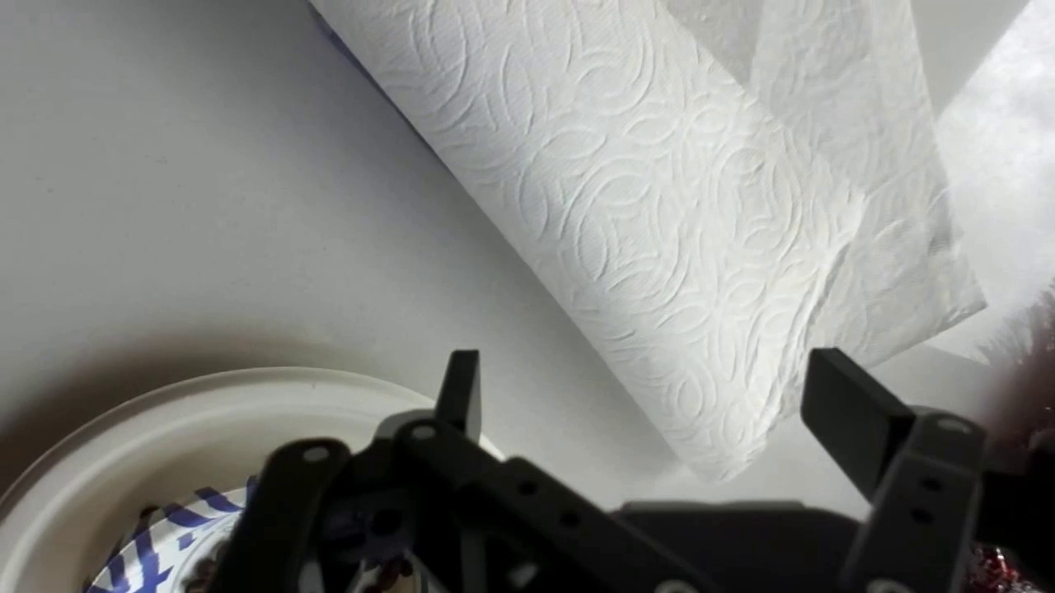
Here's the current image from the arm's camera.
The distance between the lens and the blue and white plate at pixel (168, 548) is 23 cm.
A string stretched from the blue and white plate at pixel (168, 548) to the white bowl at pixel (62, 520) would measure 4 cm.
